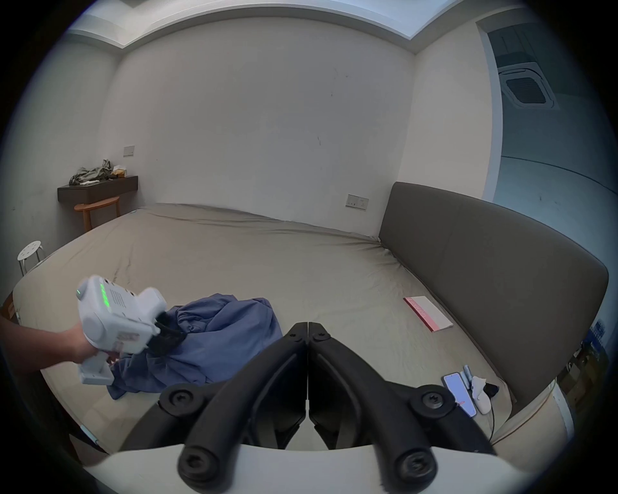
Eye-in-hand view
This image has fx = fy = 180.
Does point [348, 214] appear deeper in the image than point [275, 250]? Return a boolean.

True

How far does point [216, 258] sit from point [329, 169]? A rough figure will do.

40 inches.

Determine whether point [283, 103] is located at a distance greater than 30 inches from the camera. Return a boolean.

True

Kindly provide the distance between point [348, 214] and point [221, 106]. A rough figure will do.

53 inches.

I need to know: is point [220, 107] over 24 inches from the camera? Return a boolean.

True

